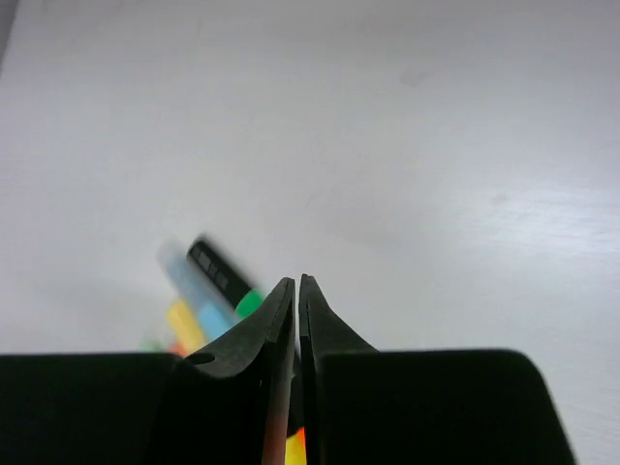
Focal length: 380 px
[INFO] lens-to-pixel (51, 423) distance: 3.0cm
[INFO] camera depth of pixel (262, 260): 32.6cm
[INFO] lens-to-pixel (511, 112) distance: 27.8cm
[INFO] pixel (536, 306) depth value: 25.6cm
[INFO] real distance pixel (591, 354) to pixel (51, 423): 29.8cm
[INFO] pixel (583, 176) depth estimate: 25.8cm
